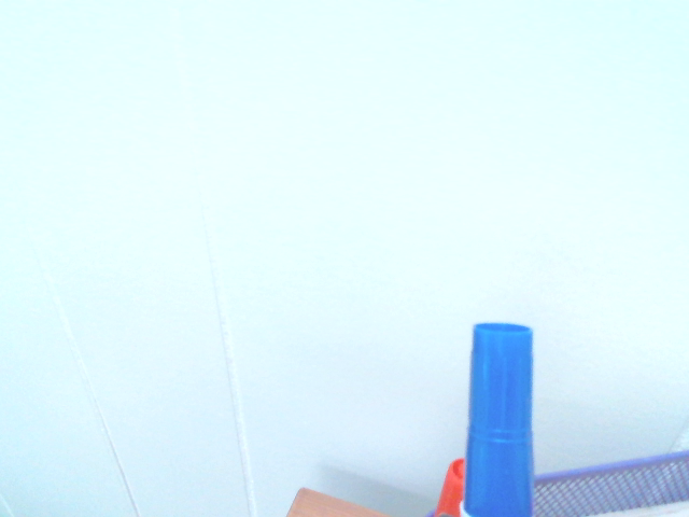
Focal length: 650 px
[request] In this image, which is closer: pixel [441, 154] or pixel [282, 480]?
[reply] Between pixel [441, 154] and pixel [282, 480], the lens is nearest to pixel [441, 154].
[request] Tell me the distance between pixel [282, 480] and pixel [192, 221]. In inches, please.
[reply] Taking depth into account, pixel [282, 480] and pixel [192, 221] are 7.8 inches apart.
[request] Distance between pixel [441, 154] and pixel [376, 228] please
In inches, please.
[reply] The estimated distance from pixel [376, 228] to pixel [441, 154] is 2.0 inches.
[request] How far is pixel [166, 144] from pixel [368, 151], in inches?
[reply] distance from pixel [166, 144] to pixel [368, 151] is roughly 3.8 inches
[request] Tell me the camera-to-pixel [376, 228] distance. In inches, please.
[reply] Relative to the camera, pixel [376, 228] sits at a depth of 12.4 inches.
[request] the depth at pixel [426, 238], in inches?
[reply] The range from the camera to pixel [426, 238] is 12.3 inches.
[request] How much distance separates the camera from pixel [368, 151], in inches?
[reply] The camera sees pixel [368, 151] at a depth of 11.6 inches.
